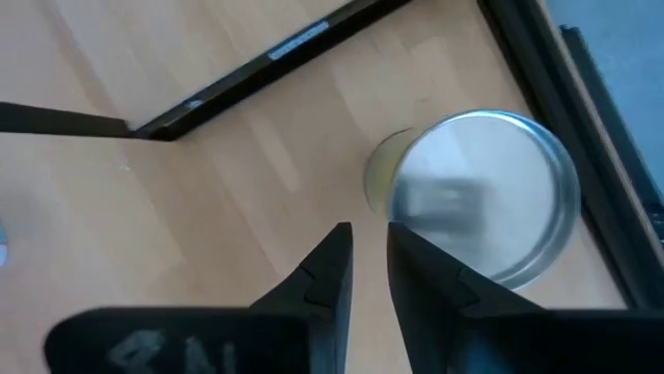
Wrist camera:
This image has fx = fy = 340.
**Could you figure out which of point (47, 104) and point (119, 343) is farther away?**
Between point (47, 104) and point (119, 343), the more distant from the lens is point (47, 104).

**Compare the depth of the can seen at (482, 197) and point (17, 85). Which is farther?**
As for the can seen at (482, 197) and point (17, 85), the farther away is point (17, 85).

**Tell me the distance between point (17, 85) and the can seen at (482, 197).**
Measured in 3D, the distance from point (17, 85) to the can seen at (482, 197) is 11.1 inches.

